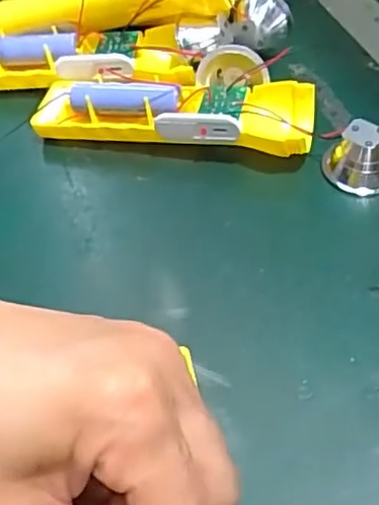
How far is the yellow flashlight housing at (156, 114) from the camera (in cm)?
36.2
